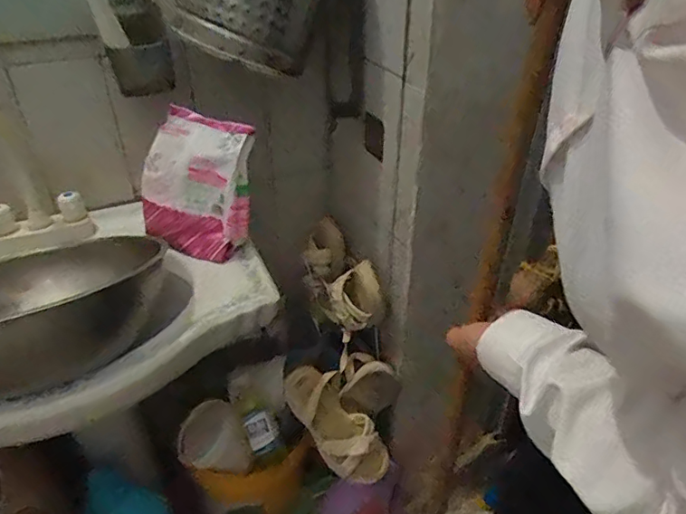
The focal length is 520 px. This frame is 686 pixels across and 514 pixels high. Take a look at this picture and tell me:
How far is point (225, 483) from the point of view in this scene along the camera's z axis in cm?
97.4

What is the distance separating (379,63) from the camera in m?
0.755

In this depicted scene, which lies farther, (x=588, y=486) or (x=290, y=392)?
(x=290, y=392)

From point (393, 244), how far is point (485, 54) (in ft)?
1.056

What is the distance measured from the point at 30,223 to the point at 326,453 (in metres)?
0.624

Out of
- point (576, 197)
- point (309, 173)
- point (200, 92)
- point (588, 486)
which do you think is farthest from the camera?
point (309, 173)

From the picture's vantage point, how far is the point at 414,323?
90.7cm

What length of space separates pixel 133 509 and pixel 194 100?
68.9 centimetres

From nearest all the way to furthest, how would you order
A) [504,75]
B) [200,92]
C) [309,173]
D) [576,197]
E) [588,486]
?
[576,197] < [588,486] < [504,75] < [200,92] < [309,173]

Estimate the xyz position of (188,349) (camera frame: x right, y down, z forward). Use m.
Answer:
(-0.201, 0.121, 0.681)

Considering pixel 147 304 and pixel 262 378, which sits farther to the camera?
pixel 262 378

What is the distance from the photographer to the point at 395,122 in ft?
2.499

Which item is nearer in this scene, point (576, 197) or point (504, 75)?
point (576, 197)

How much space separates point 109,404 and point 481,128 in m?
0.579

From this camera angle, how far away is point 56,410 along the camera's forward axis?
58.1 cm

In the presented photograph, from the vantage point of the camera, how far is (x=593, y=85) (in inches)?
10.95

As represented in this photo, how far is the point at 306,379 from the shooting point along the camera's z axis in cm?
94.7

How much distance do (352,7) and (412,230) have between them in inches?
13.34

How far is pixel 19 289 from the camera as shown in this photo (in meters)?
0.743

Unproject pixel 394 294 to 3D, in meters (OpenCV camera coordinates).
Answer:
(0.089, 0.065, 0.907)

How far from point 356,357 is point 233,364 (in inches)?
11.32

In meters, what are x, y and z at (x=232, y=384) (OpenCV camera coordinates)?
(-0.212, 0.244, 1.001)

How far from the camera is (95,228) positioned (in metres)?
0.842
